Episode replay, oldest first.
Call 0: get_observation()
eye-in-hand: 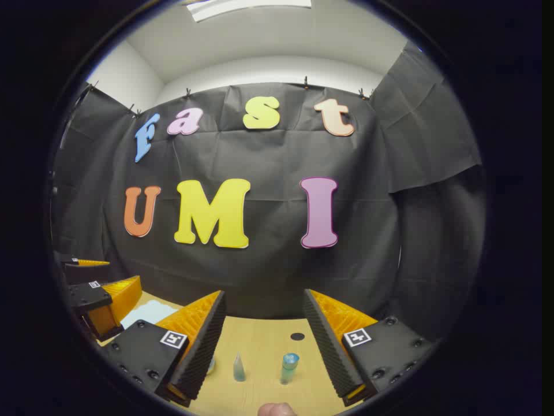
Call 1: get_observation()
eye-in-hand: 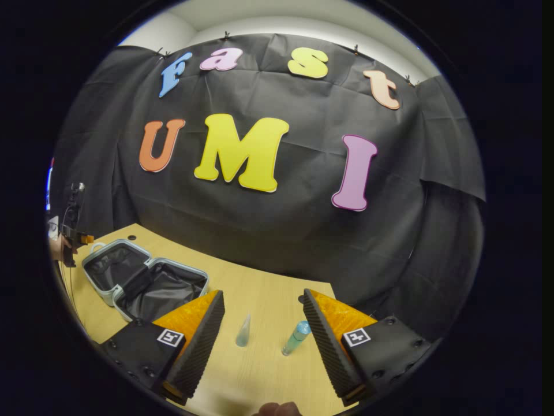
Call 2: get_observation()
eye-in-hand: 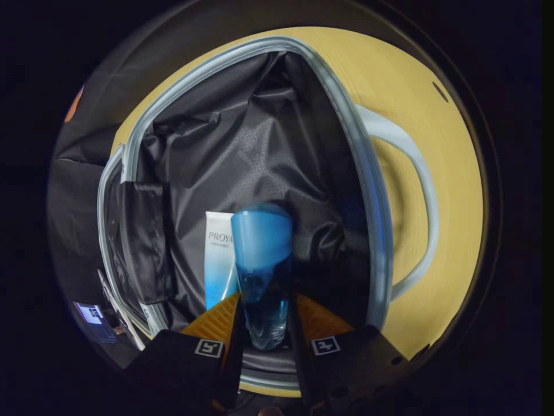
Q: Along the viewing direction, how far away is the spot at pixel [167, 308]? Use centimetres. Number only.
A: 19.4
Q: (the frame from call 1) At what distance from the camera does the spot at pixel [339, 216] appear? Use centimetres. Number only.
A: 70.6
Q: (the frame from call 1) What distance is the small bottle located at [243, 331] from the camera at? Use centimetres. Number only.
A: 33.9
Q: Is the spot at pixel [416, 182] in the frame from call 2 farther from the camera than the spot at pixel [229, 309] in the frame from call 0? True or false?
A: false
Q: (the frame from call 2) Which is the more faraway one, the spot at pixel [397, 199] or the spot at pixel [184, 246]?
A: spot at pixel [184, 246]
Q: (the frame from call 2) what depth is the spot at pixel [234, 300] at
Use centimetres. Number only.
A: 12.4
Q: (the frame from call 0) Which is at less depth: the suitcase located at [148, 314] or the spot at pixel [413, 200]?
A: suitcase located at [148, 314]
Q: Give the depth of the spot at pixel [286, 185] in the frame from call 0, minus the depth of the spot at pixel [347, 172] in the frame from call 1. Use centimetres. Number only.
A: 12.0
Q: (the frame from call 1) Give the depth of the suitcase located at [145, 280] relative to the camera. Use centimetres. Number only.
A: 44.8
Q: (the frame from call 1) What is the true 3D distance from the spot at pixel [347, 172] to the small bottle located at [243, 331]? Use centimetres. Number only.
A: 68.7
